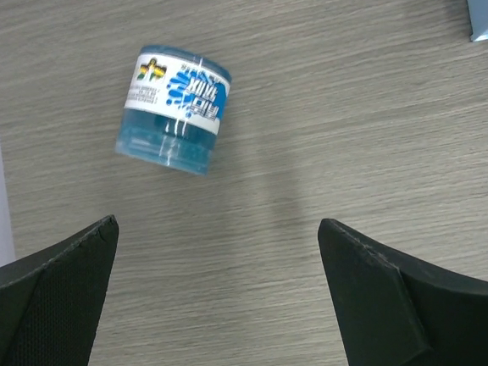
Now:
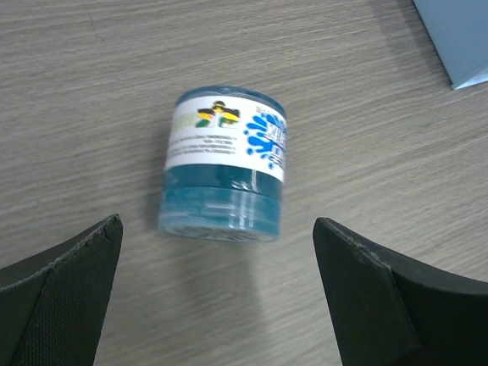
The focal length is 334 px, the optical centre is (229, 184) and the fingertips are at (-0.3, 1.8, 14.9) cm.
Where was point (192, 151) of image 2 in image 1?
[132, 98]
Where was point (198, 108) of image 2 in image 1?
[141, 63]
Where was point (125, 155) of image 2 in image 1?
[123, 93]
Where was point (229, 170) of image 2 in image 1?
[151, 116]
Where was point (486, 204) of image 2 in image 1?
[468, 176]
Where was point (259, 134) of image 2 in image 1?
[180, 88]
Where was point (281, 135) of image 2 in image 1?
[207, 89]
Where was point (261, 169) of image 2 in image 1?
[177, 117]
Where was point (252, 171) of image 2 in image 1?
[169, 118]
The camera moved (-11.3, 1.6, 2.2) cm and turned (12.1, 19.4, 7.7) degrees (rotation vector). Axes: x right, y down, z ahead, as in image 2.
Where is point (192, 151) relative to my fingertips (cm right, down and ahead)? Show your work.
Same point in image 1: (132, 98)
Lens distortion: small
Without the rotation = (132, 98) rotated by (-12.1, -19.4, -7.7) degrees = (-13, 186)
Shift in x = -13 - 192 = -205 px
Pixels from centre = -13 - 229 = -242 px
Depth = (focal length * move right - pixels from centre * move ahead) / shift = (334 * (-11.3) - (-242) * 2.2) / (-205) = (-3774.2 - (-532.4)) / (-205) = -3241.8 / (-205) = 15.8 cm
Right of the camera = (x - centre x) * depth / focal length = (192 - 229) * 15.8 / 334 = -1.8 cm
Down from the camera = (y - centre y) * depth / focal length = (151 - 184) * 15.8 / 334 = -1.6 cm
From the fingertips = (right, down, depth) - fingertips = (-1.8, -1.6, 15.8) - (-0.3, 1.8, 14.9) = (-1.5, -3.4, 0.9) cm
Between the fingers? no
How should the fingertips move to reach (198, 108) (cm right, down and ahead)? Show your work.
Same point in image 1: (141, 63)
Lens distortion: small
Without the rotation = (141, 63) rotated by (-12.1, -19.4, -7.7) degrees = (-2, 147)
Shift in x = -2 - 198 = -200 px
Pixels from centre = -2 - 229 = -231 px
Depth = (focal length * move right - pixels from centre * move ahead) / shift = (334 * (-11.3) - (-231) * 2.2) / (-200) = (-3774.2 - (-508.2)) / (-200) = -3266 / (-200) = 16.3 cm
Right of the camera = (x - centre x) * depth / focal length = (198 - 229) * 16.3 / 334 = -1.5 cm
Down from the camera = (y - centre y) * depth / focal length = (108 - 184) * 16.3 / 334 = -3.7 cm
From the fingertips = (right, down, depth) - fingertips = (-1.5, -3.7, 16.3) - (-0.3, 1.8, 14.9) = (-1.2, -5.5, 1.4) cm
Between the fingers? no
